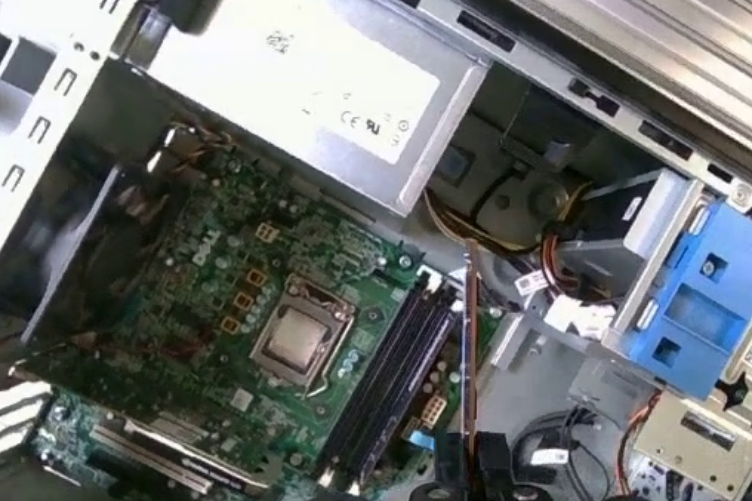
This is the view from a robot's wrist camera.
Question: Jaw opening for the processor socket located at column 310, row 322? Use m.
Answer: Best guess: 0.049 meters.

